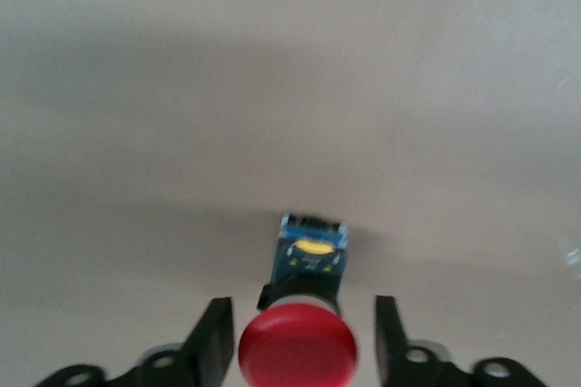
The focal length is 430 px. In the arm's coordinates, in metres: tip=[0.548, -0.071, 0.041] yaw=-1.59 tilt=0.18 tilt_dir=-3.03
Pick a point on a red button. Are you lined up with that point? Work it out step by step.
Red button: pixel (297, 355)
Going straight down, the gripper lands at: (304, 319)
Gap right in the image ≈ -0.001 m
Gap up in the image ≈ 0.004 m
Image right, in the arm's axes = (cos(yaw), sin(yaw)) = (cos(-1.59), sin(-1.59)) = (-0.019, -1.000)
Image up, in the arm's axes = (-sin(yaw), cos(yaw)) = (1.000, -0.019)
Move = gap right × image right + gap up × image up = -0.001 × (-0.019, -1.000) + 0.004 × (1.000, -0.019) = (0.004, 0.001) m
New position = tip + move = (0.548, -0.071) + (0.004, 0.001) = (0.552, -0.070) m
Distance to move = √(0.004² + 0.001²) = 0.004 m
Lined up (within 0.02 m)? 0.004 < 0.02, so yes
